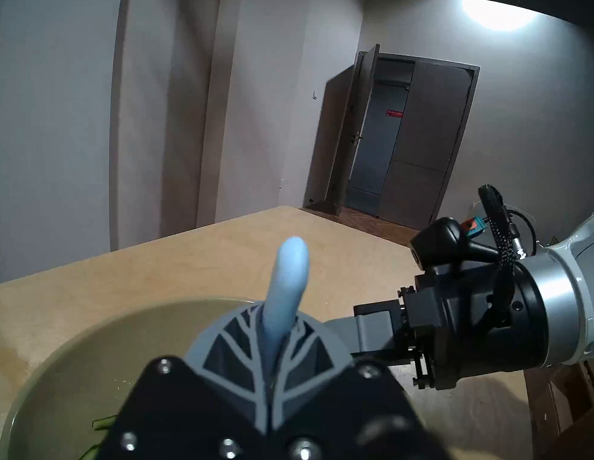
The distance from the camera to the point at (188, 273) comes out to 429 millimeters.
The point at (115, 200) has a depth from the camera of 1526 millimeters.
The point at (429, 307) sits 145 millimeters from the camera.
